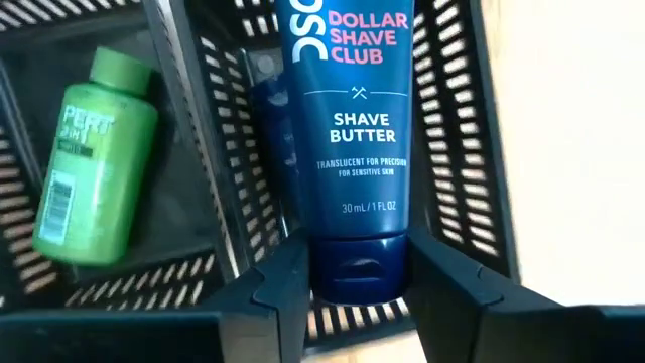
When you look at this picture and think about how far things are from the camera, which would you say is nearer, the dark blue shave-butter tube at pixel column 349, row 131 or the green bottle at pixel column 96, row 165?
dark blue shave-butter tube
